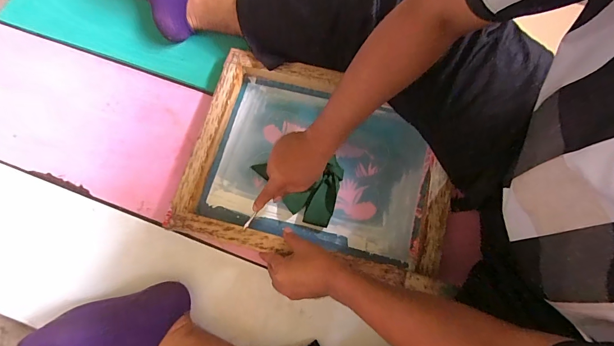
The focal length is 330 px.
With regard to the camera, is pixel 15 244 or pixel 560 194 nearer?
pixel 560 194

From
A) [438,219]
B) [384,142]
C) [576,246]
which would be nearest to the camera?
[576,246]

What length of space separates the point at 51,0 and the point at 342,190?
2.425 ft

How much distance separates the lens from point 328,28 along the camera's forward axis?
0.580 m

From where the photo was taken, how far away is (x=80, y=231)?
1.988 ft

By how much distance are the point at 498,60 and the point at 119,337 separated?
695 mm

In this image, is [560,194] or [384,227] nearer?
[560,194]

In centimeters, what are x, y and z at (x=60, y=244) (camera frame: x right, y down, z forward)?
(-44.4, 12.8, 60.2)

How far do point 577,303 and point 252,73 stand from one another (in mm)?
590

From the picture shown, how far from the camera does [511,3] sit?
32.5 centimetres

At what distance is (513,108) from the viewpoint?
497mm

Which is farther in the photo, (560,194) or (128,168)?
(128,168)

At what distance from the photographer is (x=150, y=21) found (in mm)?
670

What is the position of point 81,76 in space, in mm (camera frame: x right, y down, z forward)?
(-465, -199, 687)

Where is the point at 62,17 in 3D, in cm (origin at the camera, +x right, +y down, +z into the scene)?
(-52.0, -33.1, 70.9)

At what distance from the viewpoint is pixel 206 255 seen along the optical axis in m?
0.590

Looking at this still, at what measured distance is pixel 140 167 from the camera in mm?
644

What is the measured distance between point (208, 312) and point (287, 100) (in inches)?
16.15

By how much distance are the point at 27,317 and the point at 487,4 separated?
2.658ft

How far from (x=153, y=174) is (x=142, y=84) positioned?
19.2 centimetres

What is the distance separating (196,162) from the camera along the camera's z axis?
0.602 meters

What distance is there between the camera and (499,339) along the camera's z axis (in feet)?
1.024

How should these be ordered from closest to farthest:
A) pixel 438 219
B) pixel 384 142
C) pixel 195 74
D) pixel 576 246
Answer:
pixel 576 246, pixel 438 219, pixel 384 142, pixel 195 74
